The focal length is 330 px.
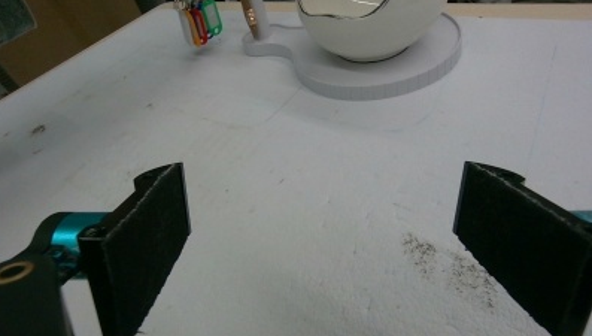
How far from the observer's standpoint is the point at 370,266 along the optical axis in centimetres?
18.8

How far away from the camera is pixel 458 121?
0.25m

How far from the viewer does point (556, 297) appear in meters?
0.07

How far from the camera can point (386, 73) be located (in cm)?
29.1

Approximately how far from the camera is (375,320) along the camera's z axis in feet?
0.55

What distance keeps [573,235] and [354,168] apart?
17.9 centimetres

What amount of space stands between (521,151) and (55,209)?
37.4 cm

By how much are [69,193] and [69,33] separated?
1213 mm

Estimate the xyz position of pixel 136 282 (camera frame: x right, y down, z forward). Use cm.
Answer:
(-3.5, 2.5, 7.1)

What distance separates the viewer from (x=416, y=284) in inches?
6.91

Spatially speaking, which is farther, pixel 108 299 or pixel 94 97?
pixel 94 97

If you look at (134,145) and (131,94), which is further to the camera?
(131,94)

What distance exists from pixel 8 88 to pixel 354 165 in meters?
2.38

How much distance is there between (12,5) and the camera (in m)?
0.28

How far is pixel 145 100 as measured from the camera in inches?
15.24

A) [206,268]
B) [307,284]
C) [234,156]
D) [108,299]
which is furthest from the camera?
[234,156]

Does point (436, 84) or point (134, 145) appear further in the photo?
point (134, 145)

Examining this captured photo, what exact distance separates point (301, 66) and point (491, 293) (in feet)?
0.84

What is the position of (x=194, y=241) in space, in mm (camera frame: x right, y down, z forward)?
(-71, 51, 227)

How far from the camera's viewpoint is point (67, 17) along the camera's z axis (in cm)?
114.8

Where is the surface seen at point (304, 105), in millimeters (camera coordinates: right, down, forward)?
(8, -59, 308)

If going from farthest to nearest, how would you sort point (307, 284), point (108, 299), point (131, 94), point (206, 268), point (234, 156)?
point (131, 94) → point (234, 156) → point (206, 268) → point (307, 284) → point (108, 299)

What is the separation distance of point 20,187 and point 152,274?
34.3 centimetres
